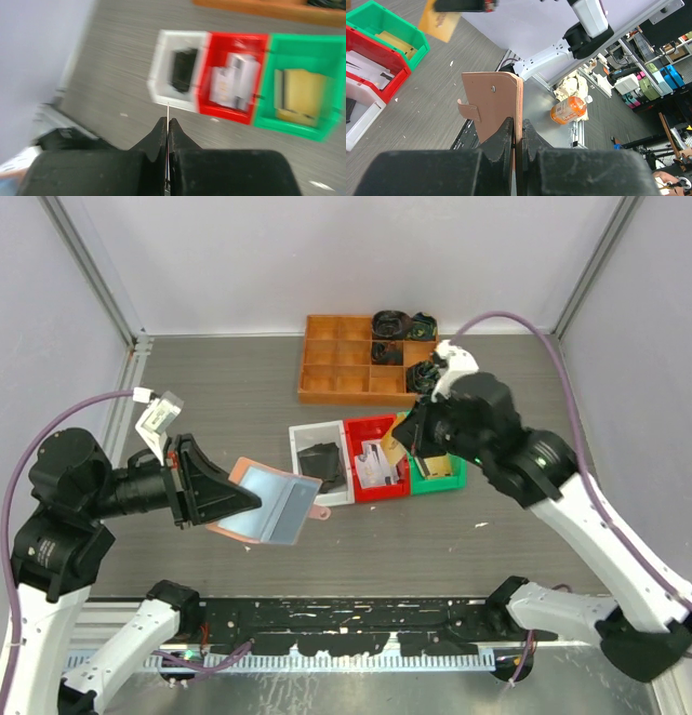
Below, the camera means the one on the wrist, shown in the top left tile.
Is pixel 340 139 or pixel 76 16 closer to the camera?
pixel 340 139

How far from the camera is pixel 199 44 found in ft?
1.390

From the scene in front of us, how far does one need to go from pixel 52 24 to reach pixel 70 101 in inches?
11.96

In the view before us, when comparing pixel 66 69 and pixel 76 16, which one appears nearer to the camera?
pixel 66 69

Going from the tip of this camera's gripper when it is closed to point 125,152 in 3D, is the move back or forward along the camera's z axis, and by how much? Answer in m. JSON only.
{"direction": "back", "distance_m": 0.116}

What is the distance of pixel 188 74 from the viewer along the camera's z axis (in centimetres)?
45.1

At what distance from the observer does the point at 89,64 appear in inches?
24.78

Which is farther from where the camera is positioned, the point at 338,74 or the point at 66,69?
the point at 66,69

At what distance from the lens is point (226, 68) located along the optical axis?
1.365 ft

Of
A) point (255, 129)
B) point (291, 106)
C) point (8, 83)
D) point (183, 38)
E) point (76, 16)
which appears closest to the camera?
point (291, 106)

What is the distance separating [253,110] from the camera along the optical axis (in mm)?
335

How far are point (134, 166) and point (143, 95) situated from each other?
0.491 meters

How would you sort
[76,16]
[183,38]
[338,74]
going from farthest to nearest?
[76,16] > [183,38] > [338,74]

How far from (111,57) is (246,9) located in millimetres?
421

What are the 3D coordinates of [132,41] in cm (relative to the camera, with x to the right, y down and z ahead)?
(-12.2, -18.7, 56.0)

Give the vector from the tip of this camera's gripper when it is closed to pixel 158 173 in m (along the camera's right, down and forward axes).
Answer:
(-0.001, 0.002, -0.101)

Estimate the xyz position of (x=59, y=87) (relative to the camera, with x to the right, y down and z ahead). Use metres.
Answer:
(-0.477, -0.056, 0.751)

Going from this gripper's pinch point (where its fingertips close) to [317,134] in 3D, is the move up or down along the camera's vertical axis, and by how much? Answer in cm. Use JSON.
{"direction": "down", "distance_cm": 4.2}

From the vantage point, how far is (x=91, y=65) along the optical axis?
623mm

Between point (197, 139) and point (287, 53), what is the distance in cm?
27.6

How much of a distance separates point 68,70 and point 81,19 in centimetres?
24.5

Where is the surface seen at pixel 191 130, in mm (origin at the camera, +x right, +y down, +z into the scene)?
(53, 78, 448)

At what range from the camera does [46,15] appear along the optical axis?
0.638 metres

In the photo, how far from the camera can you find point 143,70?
0.529 metres

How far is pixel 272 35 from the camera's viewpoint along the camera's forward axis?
32.5 cm

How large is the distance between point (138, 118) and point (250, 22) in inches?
15.20

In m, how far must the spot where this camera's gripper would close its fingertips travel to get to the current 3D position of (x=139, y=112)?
0.377
